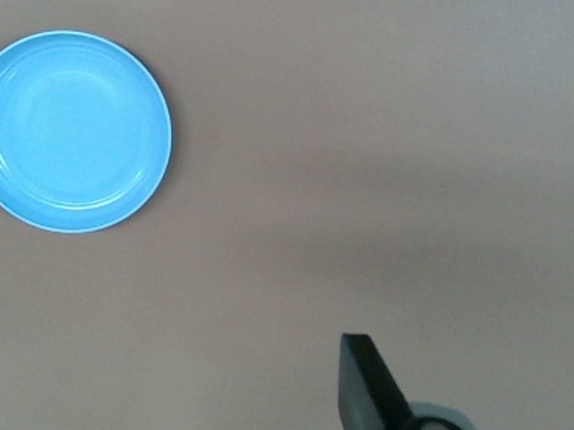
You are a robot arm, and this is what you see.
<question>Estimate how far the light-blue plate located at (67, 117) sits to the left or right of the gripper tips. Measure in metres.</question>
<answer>left by 0.125 metres</answer>
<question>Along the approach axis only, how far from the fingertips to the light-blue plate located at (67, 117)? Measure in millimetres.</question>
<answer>414 millimetres</answer>
